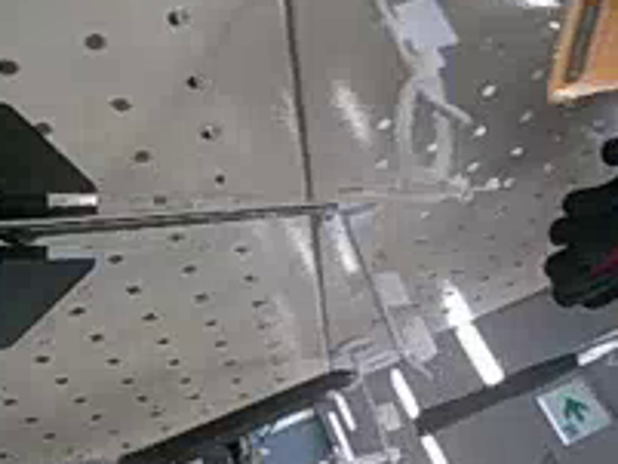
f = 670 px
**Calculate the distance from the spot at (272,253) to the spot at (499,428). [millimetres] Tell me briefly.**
Close to 3157 mm.

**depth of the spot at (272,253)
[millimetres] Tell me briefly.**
About 366 mm from the camera.

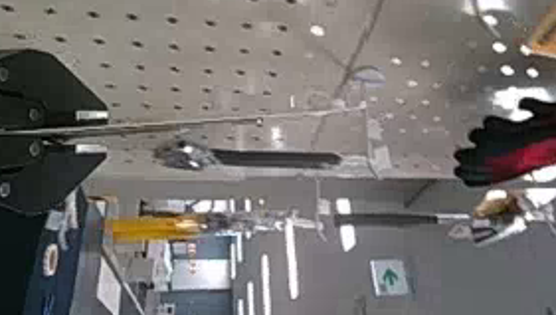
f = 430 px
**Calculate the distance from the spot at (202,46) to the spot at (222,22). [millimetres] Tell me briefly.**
Close to 32 mm.

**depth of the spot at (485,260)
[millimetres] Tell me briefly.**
About 2144 mm from the camera.

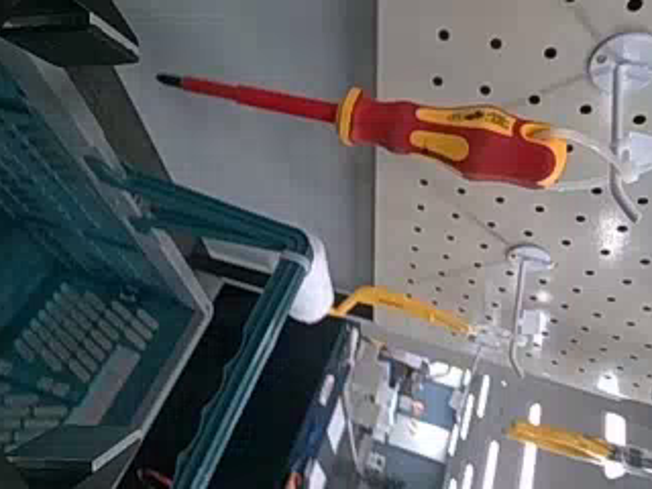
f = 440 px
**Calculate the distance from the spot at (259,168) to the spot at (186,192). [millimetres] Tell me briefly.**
Close to 209 mm.

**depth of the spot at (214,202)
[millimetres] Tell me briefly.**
About 243 mm from the camera.

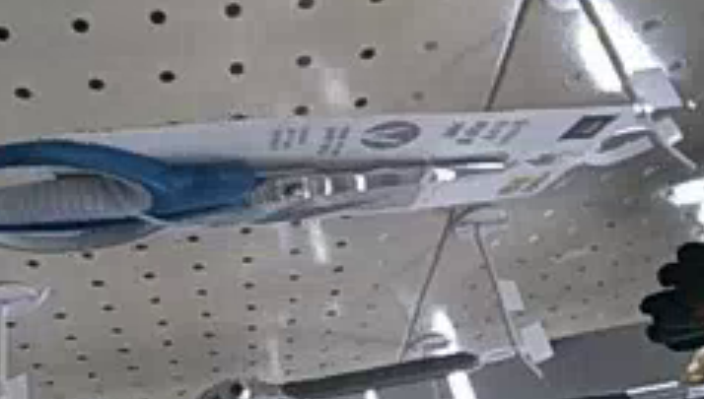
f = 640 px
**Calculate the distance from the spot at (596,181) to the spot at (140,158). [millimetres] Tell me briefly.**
Close to 319 mm.

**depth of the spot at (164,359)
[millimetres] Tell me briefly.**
About 450 mm from the camera.

